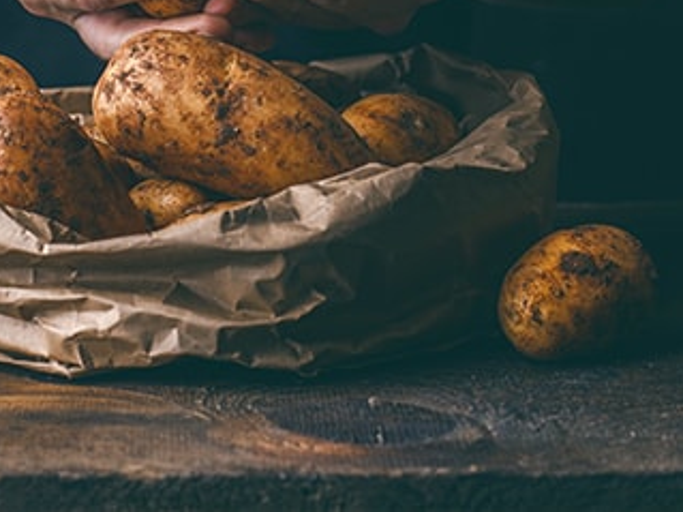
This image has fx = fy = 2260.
From the image, the width of the potato on table at (577, 292) is estimated at 2.7 inches.
From the image, the width of the potato at (219, 116) is estimated at 2.4 inches.
The real-world distance between the potato at (219, 116) and the crumpled paper bag at (193, 266) is approximately 3.7 inches.
In the real world, the longest dimension of the potato at (219, 116) is about 4.8 inches.
